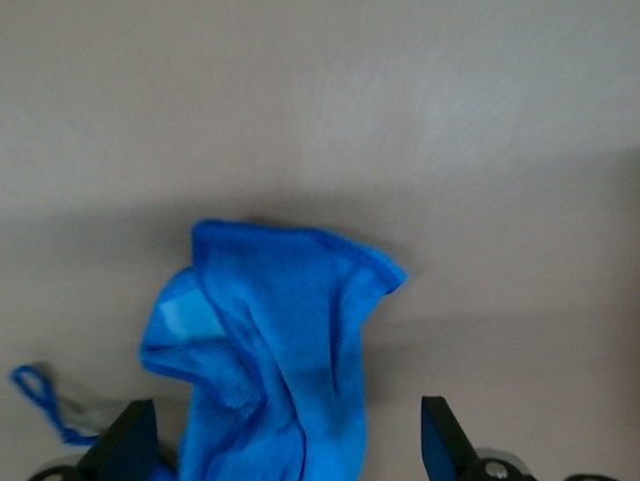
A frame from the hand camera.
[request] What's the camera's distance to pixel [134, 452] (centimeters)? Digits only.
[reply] 13.0
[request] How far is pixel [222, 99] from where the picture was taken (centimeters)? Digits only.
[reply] 19.9
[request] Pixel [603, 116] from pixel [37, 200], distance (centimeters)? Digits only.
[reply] 25.9
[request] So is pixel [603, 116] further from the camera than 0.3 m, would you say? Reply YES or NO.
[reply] NO
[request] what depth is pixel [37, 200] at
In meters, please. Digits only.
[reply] 0.210
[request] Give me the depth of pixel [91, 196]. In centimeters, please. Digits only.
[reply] 20.9
